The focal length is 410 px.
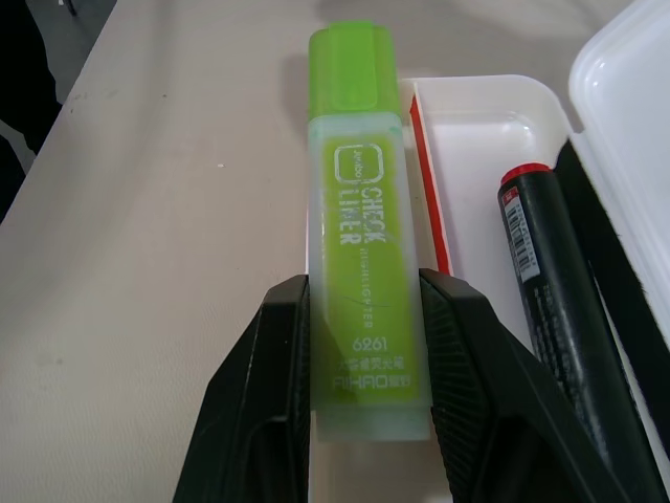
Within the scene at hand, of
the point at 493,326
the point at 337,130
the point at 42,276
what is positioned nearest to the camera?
the point at 493,326

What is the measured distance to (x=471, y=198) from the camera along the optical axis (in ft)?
0.51

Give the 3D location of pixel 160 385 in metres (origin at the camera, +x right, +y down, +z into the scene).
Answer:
(-0.052, 0.041, 0.126)

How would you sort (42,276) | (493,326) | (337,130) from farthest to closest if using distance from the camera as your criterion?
(42,276) > (337,130) > (493,326)

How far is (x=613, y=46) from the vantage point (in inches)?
5.14

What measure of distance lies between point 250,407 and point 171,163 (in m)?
0.14

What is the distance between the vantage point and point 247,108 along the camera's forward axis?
18.4 centimetres

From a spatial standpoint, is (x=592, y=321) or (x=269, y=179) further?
(x=269, y=179)

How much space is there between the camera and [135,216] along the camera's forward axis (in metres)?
0.16

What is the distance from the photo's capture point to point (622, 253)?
4.67 inches

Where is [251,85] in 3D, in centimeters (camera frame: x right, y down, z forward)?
(-3.6, -7.7, 19.1)

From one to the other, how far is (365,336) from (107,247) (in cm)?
11.2

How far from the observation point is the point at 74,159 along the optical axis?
0.17 m

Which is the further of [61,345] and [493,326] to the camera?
[61,345]

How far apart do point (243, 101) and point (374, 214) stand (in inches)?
4.79

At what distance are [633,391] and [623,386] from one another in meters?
0.02

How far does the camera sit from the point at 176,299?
0.455 ft

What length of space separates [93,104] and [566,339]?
213 mm

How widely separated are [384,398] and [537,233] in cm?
8.1

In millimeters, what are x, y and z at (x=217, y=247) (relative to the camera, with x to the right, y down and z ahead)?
(-40, -1, 148)

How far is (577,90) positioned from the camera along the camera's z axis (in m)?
0.14

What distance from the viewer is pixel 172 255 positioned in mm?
147

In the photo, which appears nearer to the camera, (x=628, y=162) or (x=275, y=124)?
(x=628, y=162)
